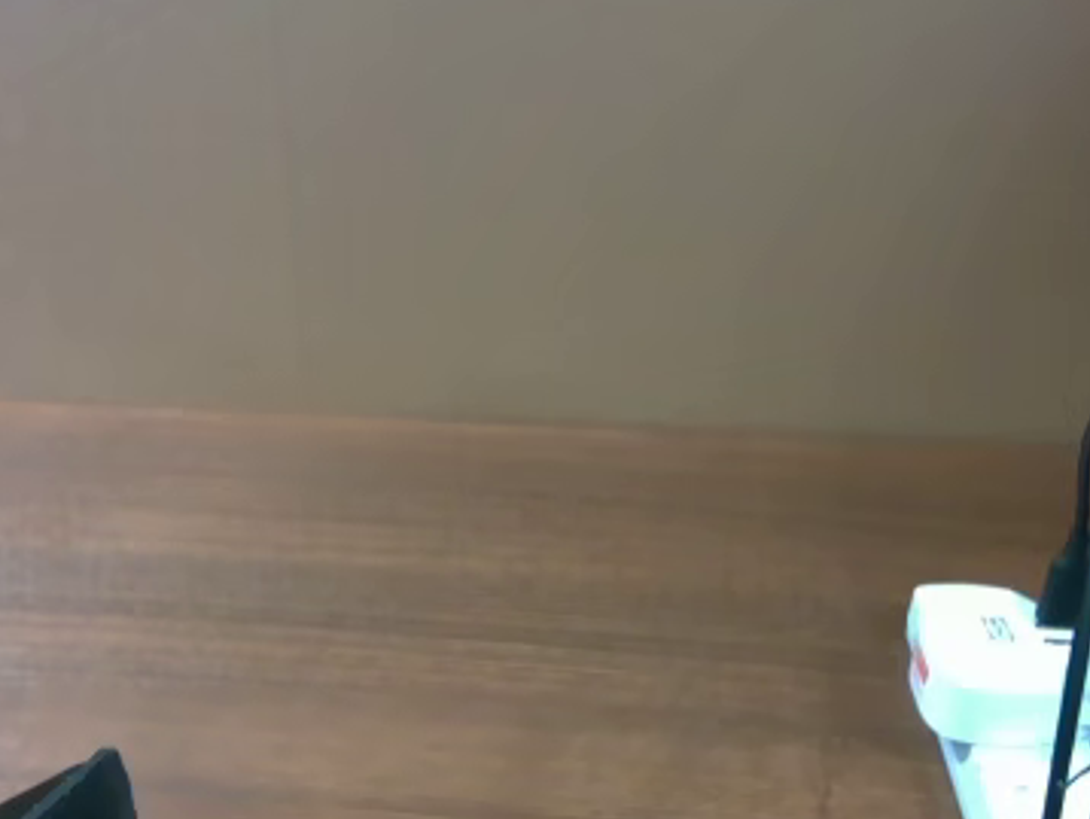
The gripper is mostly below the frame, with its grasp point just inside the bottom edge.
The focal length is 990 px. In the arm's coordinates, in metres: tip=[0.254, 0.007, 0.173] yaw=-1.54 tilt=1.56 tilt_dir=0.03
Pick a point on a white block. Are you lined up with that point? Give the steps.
White block: pixel (1006, 656)
Where the gripper would land if it went straight down: below the picture
Error right in the picture ≈ 0.136 m
Error up in the picture ≈ 0.205 m
Picture right, in the arm's axes = (cos(yaw), sin(yaw)) = (cos(-1.54), sin(-1.54)) = (0.031, -1.000)
Picture up, in the arm's axes = (-sin(yaw), cos(yaw)) = (1.000, 0.031)
Move = error right × picture right + error up × picture up = 0.136 × (0.031, -1.000) + 0.205 × (1.000, 0.031) = (0.209, -0.130) m
Goal = tip + move = (0.254, 0.007) + (0.209, -0.130) = (0.463, -0.123) m
Length of the move = √(0.209² + (-0.130)²) = 0.246 m
Lined up (within 0.02 m)? 0.246 ≥ 0.02, so no
